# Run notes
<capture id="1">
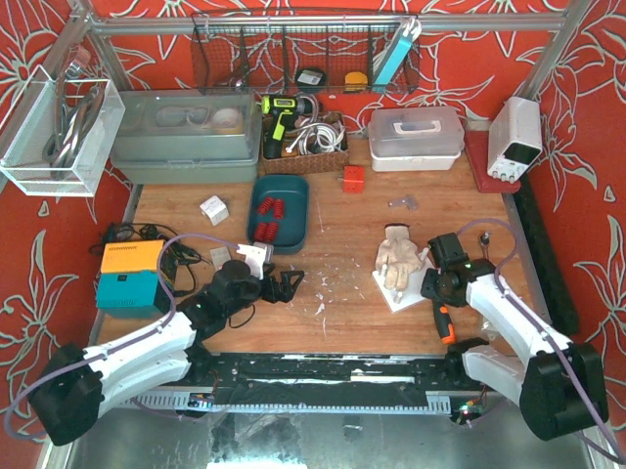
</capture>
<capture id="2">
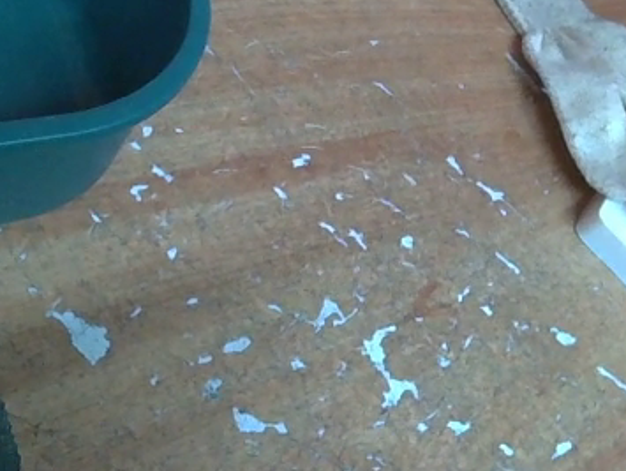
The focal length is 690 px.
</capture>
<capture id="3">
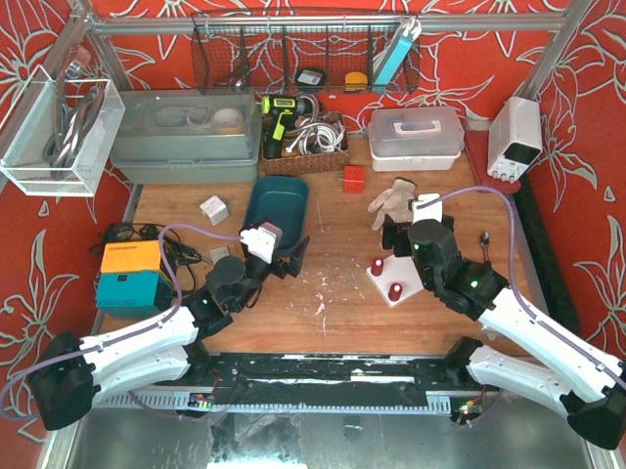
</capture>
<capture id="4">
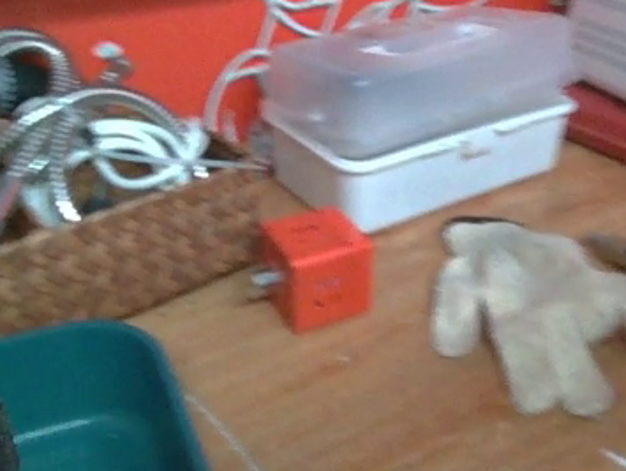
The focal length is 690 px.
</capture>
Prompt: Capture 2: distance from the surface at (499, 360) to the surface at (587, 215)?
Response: Approx. 92 mm.

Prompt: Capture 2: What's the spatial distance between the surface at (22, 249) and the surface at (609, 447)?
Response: Approx. 212 mm.

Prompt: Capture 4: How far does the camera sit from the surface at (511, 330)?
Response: Approx. 431 mm.

